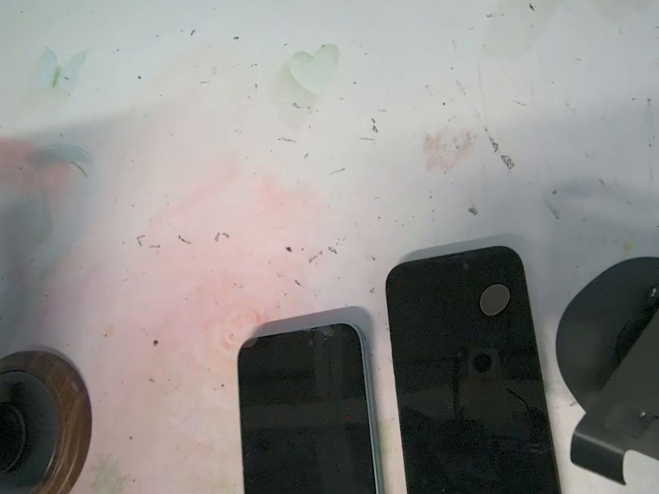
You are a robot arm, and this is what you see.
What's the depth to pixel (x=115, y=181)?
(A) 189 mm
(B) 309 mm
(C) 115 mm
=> B
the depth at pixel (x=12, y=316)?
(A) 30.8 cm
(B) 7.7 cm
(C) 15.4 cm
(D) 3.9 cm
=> A
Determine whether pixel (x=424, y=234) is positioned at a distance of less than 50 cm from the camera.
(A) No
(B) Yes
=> B
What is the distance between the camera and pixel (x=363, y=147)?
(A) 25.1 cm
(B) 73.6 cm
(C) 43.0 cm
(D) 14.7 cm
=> A
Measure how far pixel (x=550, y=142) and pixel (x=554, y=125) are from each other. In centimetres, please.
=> 1.0 cm.
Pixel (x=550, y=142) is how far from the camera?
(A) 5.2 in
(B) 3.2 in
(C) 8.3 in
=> C
